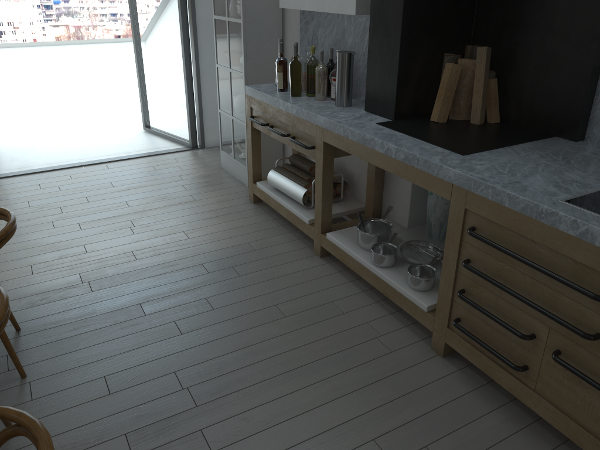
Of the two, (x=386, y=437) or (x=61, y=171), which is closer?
(x=386, y=437)

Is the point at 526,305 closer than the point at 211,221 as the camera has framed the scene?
Yes

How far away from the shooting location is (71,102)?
781cm

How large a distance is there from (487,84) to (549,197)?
46.0 inches

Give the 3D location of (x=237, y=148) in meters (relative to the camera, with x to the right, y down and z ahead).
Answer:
(-2.55, -2.47, 21.05)

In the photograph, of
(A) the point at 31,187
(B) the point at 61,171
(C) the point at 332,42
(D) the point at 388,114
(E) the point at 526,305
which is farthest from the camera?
(B) the point at 61,171

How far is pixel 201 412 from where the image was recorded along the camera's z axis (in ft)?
7.37

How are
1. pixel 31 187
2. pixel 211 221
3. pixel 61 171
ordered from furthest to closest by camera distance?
1. pixel 61 171
2. pixel 31 187
3. pixel 211 221

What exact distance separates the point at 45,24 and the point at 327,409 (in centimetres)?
2056

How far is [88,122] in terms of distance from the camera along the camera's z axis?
6769 mm

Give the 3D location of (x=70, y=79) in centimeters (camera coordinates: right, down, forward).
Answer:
(-372, -211, 842)

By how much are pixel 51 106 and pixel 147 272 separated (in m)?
5.35

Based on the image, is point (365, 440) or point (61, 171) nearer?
point (365, 440)

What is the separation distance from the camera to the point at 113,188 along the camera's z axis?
4629 mm

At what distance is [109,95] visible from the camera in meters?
8.30

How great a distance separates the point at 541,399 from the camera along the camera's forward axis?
2.09 m

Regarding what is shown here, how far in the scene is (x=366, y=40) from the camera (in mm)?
3381

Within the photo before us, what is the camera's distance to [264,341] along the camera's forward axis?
8.82 feet

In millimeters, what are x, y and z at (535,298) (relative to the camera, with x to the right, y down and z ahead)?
(920, 349, 2032)

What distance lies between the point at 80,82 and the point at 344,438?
8.02 m

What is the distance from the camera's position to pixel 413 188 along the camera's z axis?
3319 millimetres

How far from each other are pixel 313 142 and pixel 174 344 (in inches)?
58.0

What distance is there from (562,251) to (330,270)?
66.0 inches
